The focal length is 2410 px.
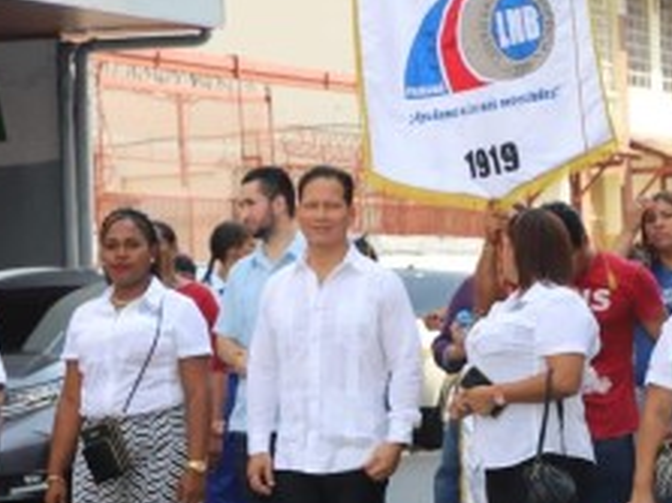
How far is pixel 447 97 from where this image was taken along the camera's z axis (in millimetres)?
9860

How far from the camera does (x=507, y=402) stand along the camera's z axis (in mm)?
8190

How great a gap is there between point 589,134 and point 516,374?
1.57 m

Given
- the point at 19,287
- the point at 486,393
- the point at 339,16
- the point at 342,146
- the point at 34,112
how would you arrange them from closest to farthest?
the point at 486,393 → the point at 19,287 → the point at 34,112 → the point at 342,146 → the point at 339,16

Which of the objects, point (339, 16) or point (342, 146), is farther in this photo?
point (339, 16)

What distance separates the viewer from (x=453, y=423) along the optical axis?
36.5ft

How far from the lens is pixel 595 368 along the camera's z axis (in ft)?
30.5

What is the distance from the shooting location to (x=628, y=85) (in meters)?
36.8

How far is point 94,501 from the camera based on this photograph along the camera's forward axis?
8.98 m

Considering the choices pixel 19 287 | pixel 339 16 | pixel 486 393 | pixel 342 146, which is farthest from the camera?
pixel 339 16

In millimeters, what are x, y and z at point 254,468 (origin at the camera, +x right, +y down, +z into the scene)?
(-296, 789, 8751)

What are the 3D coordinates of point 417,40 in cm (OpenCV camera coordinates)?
(34, -87, 993)

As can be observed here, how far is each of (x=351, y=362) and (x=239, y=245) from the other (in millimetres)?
4564

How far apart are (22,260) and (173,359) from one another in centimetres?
1181

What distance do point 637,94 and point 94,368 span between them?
1145 inches

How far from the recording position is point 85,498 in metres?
9.00

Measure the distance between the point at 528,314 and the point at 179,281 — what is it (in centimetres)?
490

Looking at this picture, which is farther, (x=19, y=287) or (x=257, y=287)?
(x=19, y=287)

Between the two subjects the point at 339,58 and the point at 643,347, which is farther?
the point at 339,58

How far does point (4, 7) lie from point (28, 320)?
3532mm

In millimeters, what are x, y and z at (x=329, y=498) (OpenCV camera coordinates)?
(-21, 861, 8390)

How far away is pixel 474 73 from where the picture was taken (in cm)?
974

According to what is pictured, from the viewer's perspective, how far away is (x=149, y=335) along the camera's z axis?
9091mm
